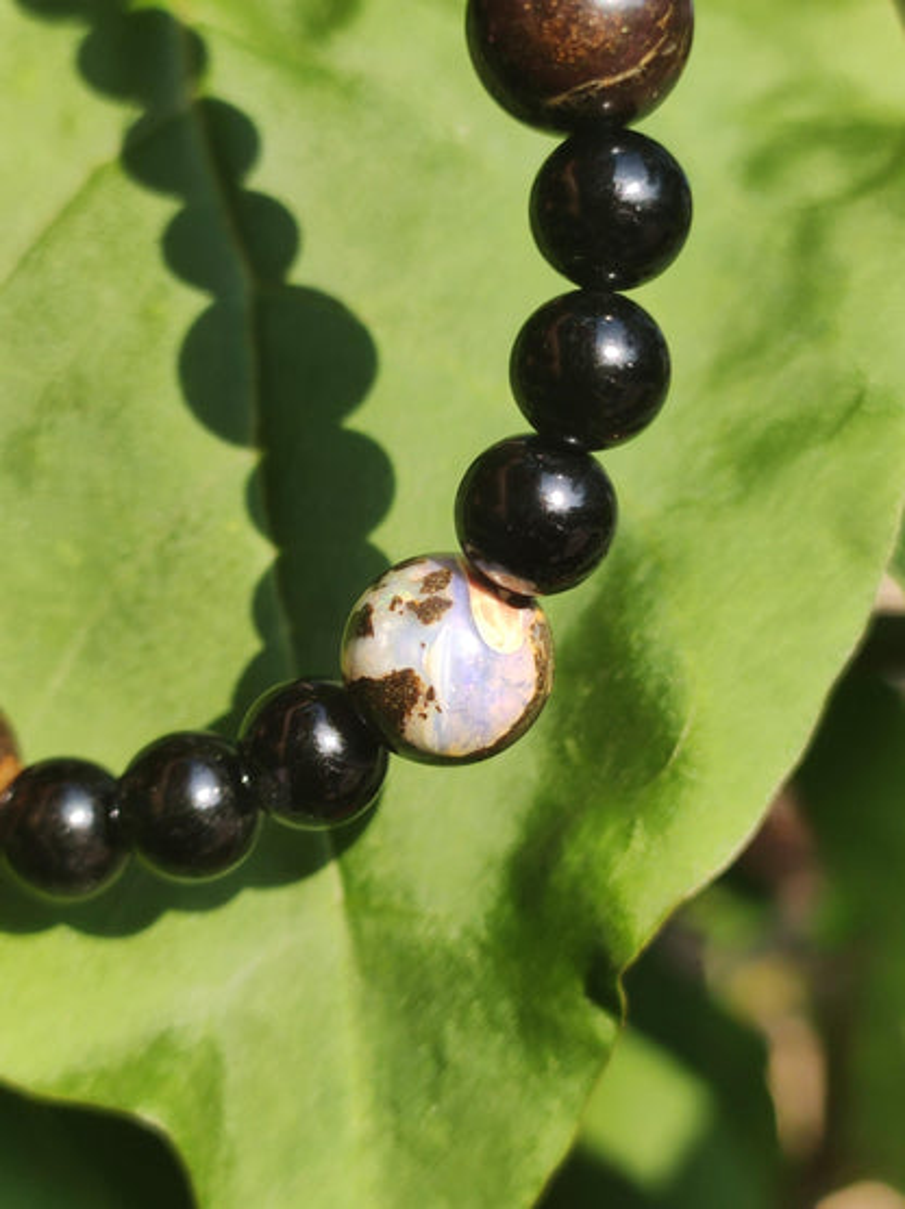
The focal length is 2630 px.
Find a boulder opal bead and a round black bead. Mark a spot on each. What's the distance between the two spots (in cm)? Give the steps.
Boulder opal bead: at (447, 662), depth: about 13.1 cm
Round black bead: at (536, 514), depth: about 13.0 cm
Offset in the image plane: about 0.9 cm
Depth offset = 13.1 - 13.0 = 0.1 cm
Straight-line distance = sqrt(offset in the image plane^2 + depth offset^2) = sqrt(0.9^2 + 0.1^2) = 0.9 cm
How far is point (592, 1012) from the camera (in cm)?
13.2
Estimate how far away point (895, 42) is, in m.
0.148
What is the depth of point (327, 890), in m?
0.138
